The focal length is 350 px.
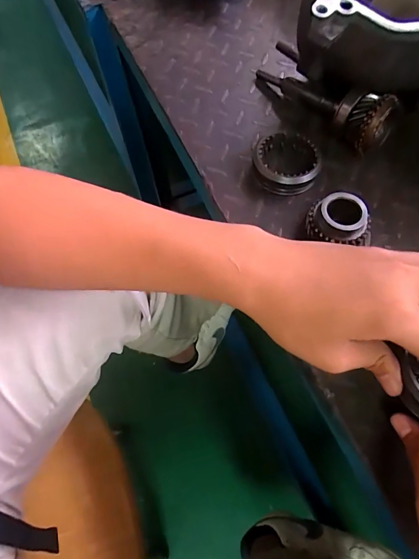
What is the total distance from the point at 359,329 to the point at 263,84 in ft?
1.117

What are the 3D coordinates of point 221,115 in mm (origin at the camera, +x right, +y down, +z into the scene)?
(14, -189, 406)

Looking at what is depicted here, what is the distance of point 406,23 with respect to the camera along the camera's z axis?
27.8 cm

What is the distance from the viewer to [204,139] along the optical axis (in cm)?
39.0

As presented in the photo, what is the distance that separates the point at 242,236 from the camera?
23.6 cm

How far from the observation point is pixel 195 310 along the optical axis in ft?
1.885

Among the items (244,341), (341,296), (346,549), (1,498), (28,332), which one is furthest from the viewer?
(244,341)

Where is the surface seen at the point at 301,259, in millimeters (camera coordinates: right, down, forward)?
(59, -13, 225)

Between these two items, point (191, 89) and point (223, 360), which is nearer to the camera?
point (191, 89)

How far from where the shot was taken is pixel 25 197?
0.849ft

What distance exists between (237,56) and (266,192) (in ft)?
0.683

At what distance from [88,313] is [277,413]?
69.3cm

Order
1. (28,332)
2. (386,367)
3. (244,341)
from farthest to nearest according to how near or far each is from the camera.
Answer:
(244,341) → (28,332) → (386,367)

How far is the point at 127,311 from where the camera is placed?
0.333m

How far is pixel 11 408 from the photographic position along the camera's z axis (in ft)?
1.101

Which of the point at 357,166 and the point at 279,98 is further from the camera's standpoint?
the point at 279,98

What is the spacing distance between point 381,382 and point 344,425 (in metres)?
0.050

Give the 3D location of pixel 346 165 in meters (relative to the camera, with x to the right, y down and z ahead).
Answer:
(0.145, -0.120, 0.371)

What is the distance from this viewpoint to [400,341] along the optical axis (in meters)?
0.204

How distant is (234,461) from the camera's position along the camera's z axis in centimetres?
85.8

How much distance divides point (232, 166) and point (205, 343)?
0.401 m

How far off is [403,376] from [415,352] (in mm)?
37

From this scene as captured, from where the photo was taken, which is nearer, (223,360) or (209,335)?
(209,335)
